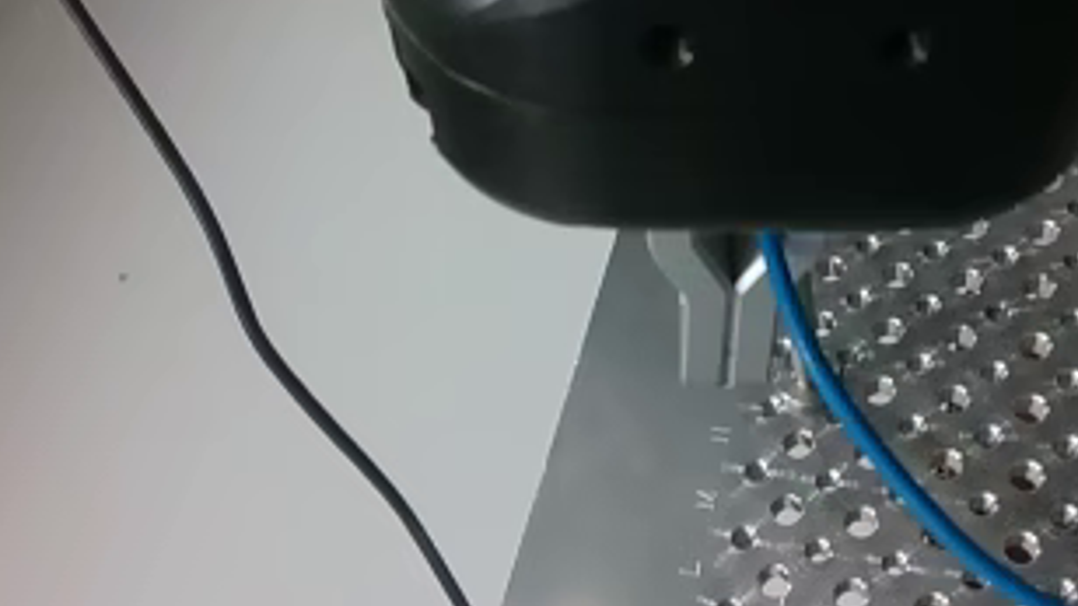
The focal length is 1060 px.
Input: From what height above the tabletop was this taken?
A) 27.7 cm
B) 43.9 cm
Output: A
